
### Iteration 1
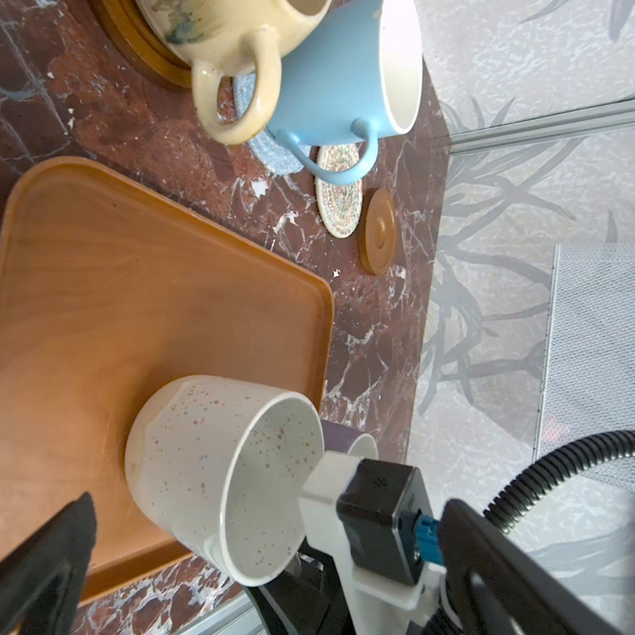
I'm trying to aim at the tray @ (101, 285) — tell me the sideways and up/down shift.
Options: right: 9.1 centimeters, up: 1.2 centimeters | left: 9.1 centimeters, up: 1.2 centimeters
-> left: 9.1 centimeters, up: 1.2 centimeters
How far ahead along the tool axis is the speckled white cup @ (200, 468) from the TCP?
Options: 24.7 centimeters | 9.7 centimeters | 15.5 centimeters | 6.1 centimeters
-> 6.1 centimeters

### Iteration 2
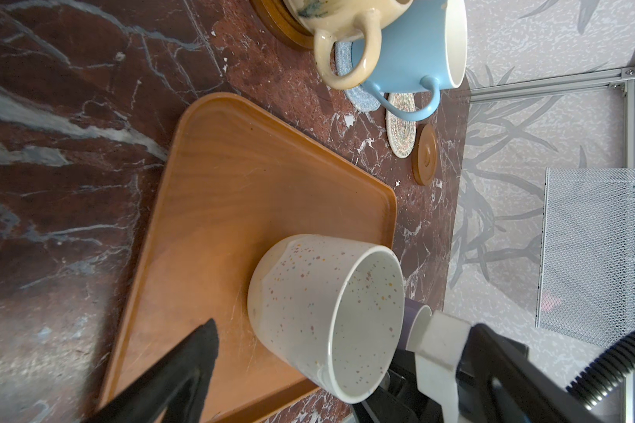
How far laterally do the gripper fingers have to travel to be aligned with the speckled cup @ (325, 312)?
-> Left: 0.8 centimeters.

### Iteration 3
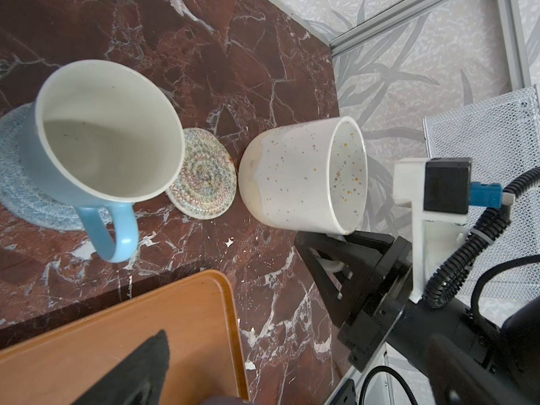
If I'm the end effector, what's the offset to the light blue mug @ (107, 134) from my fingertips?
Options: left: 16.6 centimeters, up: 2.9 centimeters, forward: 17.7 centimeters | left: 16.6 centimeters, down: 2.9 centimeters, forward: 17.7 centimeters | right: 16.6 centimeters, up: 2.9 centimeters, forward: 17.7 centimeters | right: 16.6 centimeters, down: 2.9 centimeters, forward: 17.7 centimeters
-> left: 16.6 centimeters, up: 2.9 centimeters, forward: 17.7 centimeters
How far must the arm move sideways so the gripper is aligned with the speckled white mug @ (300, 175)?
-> Right: 0.5 centimeters.
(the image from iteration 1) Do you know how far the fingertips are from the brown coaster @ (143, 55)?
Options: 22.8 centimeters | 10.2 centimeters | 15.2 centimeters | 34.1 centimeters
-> 22.8 centimeters
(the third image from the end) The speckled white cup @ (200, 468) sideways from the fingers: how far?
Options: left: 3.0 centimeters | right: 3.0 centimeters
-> left: 3.0 centimeters

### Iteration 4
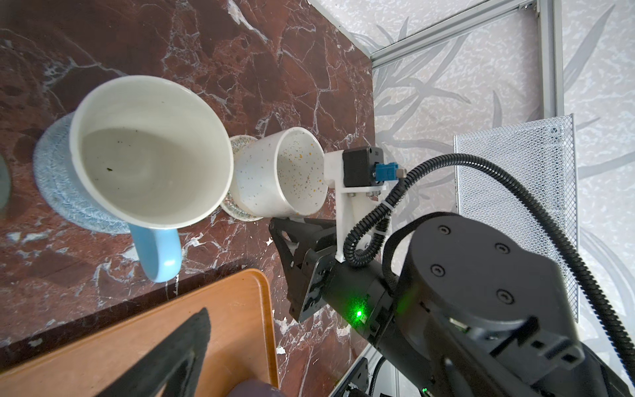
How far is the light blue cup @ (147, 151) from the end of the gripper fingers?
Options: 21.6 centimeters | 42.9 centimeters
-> 21.6 centimeters
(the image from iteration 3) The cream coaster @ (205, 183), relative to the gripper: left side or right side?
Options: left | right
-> left
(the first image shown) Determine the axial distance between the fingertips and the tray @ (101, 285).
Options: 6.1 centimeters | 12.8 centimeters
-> 12.8 centimeters

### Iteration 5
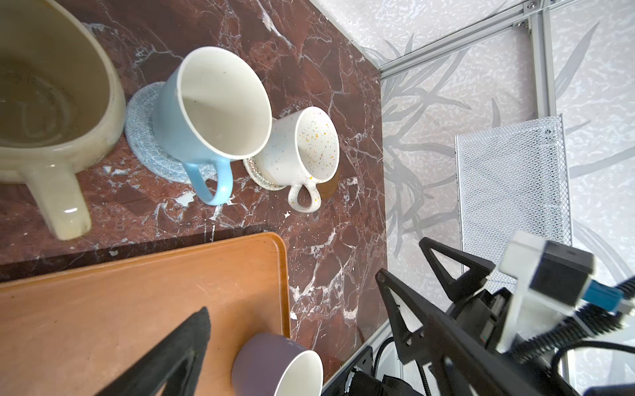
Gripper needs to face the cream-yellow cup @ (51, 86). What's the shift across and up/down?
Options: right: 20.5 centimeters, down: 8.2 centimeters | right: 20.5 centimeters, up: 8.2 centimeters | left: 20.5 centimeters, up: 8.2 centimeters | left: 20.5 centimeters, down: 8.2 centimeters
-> left: 20.5 centimeters, up: 8.2 centimeters
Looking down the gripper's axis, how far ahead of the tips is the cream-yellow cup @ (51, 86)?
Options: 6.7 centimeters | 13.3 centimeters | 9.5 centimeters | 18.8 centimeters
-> 13.3 centimeters

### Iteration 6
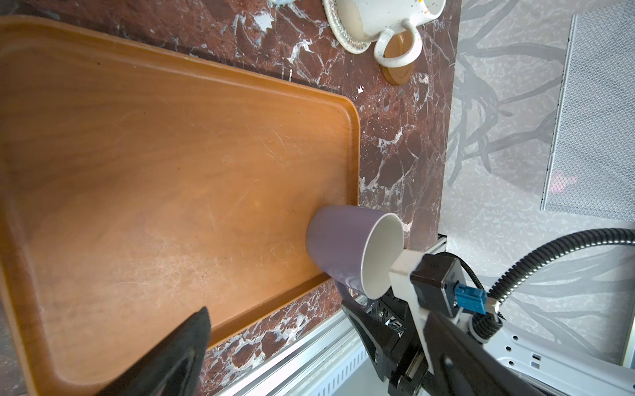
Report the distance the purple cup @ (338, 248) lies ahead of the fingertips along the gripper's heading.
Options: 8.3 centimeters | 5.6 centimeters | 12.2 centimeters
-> 12.2 centimeters
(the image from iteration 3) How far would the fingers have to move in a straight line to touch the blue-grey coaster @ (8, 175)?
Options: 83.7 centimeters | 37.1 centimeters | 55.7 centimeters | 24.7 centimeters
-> 24.7 centimeters
